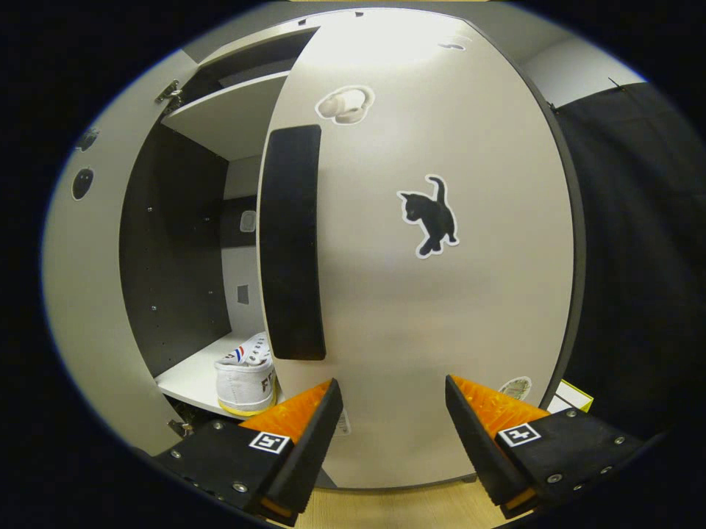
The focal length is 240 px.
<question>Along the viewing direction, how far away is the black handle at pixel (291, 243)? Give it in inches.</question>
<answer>4.4 inches</answer>
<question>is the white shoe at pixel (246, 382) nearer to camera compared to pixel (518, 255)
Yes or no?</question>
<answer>No</answer>
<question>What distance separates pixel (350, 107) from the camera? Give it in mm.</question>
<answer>138 millimeters</answer>
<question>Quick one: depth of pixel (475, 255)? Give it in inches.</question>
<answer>5.4 inches</answer>
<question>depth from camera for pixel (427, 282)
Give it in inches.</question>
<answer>5.6 inches</answer>
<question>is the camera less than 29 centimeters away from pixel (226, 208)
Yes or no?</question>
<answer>No</answer>
